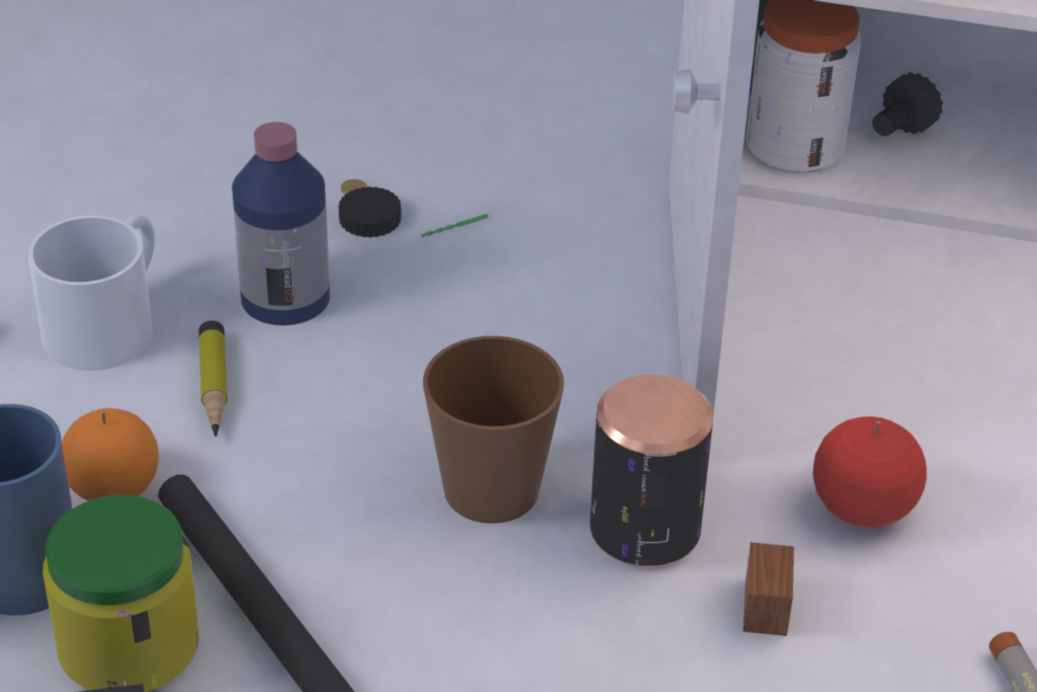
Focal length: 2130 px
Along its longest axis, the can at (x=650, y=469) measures 13 cm.
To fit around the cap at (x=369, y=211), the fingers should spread 5 cm.
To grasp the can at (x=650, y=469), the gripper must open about 7 cm.
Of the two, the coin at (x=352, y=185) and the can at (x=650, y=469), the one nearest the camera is the can.
